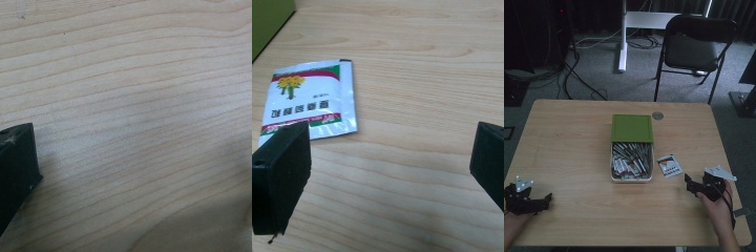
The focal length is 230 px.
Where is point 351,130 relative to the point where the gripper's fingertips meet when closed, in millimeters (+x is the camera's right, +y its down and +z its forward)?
(-22, -3, 38)

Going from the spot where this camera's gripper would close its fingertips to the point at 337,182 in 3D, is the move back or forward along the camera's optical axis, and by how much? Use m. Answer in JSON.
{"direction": "forward", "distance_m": 0.024}

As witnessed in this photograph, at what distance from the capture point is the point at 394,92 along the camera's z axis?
0.588 feet

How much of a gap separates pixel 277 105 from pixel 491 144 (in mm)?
144

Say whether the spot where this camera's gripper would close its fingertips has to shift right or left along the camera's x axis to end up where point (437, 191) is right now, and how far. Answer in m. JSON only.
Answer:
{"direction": "right", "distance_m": 0.030}

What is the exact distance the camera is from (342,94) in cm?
17.0

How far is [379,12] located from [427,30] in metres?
0.063

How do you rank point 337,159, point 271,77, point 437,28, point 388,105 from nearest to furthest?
point 337,159, point 388,105, point 271,77, point 437,28

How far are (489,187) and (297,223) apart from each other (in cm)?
9.8

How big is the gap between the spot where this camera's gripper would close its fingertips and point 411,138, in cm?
4.5

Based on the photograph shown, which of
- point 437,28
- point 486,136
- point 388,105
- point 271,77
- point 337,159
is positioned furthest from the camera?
point 437,28

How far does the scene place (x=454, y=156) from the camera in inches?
5.69

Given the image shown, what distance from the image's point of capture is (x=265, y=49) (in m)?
0.220

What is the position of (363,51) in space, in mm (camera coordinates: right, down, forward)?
(-13, -69, 212)

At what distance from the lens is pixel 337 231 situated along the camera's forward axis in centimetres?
12.0

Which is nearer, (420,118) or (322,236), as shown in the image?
(322,236)

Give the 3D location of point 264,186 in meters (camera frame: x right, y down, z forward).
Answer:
(-0.032, 0.017, 0.063)

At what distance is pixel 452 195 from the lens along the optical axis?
13.0cm

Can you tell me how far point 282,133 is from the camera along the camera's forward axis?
3.27 inches

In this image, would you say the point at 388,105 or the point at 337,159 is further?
the point at 388,105

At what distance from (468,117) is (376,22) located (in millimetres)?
145

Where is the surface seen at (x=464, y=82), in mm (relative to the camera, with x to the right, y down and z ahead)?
(68, -35, 183)

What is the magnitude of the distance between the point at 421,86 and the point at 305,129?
116 mm

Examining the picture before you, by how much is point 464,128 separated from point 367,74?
0.089m

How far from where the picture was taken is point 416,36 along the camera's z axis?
0.734 feet

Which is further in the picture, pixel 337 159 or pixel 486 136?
pixel 337 159

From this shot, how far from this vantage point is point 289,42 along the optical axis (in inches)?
8.91
